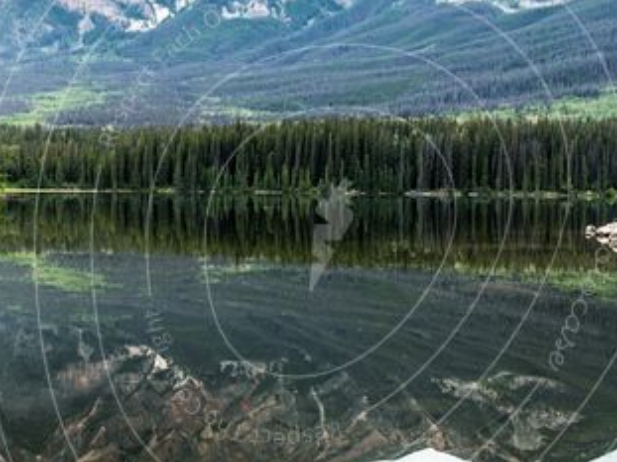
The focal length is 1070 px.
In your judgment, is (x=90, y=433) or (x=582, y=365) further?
(x=582, y=365)

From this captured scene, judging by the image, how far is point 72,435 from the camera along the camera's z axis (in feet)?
39.4

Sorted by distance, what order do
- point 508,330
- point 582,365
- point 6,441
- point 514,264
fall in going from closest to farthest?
point 6,441 < point 582,365 < point 508,330 < point 514,264

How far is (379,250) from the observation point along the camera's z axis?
145ft

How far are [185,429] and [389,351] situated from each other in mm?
7165

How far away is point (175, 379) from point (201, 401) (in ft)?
4.86

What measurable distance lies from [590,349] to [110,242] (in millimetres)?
28862

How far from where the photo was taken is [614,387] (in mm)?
16347

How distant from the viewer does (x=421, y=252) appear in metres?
43.4

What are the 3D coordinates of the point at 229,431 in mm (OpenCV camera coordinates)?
(-942, 2388, 12603)

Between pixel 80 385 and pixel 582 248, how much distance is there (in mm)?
38381

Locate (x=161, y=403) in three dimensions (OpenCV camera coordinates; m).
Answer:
(-1.91, 2.25, 13.83)

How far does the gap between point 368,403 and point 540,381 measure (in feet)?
11.2

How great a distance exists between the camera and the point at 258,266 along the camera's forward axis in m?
34.9

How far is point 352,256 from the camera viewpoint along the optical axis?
134 feet

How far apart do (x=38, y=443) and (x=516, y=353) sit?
10.2 m

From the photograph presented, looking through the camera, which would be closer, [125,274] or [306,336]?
[306,336]

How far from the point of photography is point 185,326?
2112 centimetres

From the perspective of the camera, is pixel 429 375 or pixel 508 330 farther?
pixel 508 330

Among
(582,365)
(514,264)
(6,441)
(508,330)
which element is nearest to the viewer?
(6,441)

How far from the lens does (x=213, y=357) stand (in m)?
17.6

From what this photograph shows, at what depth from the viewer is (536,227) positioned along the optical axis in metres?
68.2

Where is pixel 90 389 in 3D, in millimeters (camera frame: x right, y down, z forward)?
(-2987, 2183, 14596)
